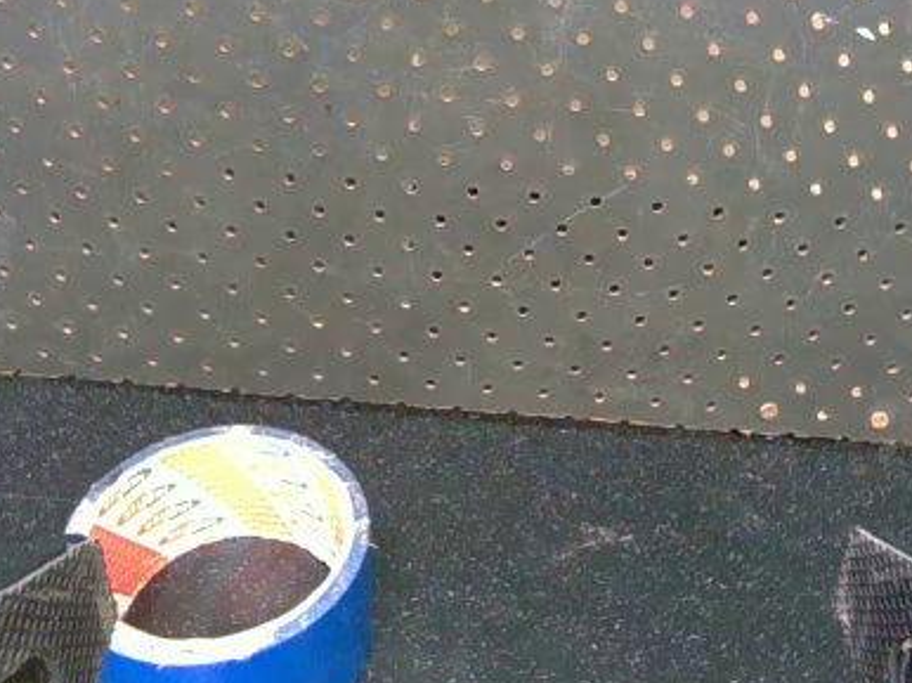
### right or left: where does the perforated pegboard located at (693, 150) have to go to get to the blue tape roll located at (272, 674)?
left

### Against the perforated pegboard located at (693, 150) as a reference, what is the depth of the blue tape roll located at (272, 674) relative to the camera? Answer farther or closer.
closer

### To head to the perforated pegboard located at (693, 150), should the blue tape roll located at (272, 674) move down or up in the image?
up

